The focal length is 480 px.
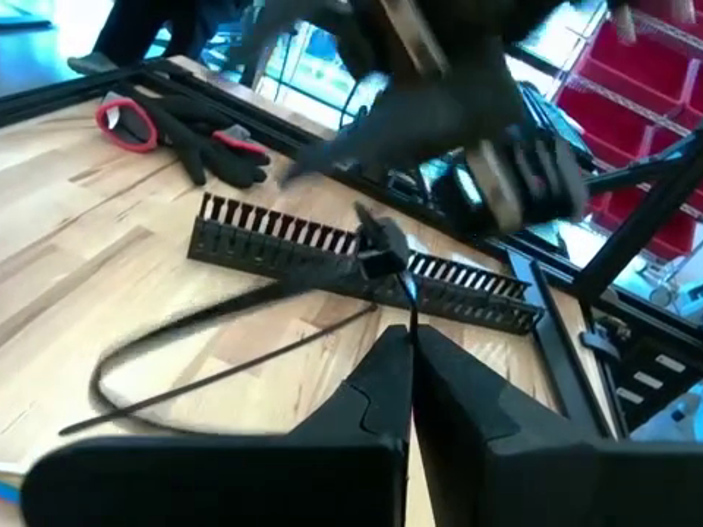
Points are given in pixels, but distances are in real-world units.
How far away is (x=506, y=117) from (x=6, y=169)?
48.3cm

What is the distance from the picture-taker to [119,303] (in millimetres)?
383

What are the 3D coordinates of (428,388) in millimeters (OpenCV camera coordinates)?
(13, 21, 80)

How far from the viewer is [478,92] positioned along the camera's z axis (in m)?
0.162

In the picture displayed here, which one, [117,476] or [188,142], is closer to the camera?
[117,476]

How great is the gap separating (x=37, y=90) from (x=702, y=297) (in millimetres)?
1930

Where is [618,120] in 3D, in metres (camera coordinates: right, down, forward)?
(1.560, -0.834, 2.717)

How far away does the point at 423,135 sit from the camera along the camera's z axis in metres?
0.161

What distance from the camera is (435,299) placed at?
527 millimetres

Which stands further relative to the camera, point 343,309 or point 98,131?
point 98,131

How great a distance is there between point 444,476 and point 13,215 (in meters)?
0.464

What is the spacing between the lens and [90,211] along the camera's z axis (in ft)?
1.495

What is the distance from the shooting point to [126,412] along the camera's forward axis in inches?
12.41

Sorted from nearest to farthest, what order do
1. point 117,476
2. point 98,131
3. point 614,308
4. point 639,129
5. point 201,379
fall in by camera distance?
point 117,476
point 201,379
point 98,131
point 614,308
point 639,129

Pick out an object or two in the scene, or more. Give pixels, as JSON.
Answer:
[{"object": "thin black zip tie", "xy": [233, 362]}]

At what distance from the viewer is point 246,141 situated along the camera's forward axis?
639mm

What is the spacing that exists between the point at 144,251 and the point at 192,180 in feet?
0.482

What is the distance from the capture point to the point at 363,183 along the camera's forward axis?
0.708 meters
